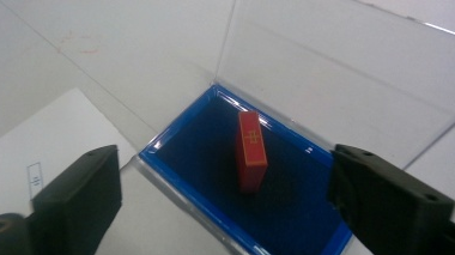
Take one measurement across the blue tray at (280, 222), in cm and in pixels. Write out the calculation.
Real size ~ 13.1 cm
Edge pixels: (183, 113), (343, 249)
Apparent size = sqrt((343 - 183)**2 + (249 - 113)**2) = 210 px
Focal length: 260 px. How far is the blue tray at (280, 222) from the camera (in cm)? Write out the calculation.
Distance from the camera = focal length * real size / apparent size = 260 * 13.1 / 210 = 16.2 cm
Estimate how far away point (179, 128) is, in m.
0.188
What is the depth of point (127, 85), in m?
0.235
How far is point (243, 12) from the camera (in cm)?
27.4
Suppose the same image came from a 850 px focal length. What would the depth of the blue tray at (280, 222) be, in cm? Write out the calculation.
Distance from the camera = focal length * real size / apparent size = 850 * 13.1 / 210 = 53.0 cm
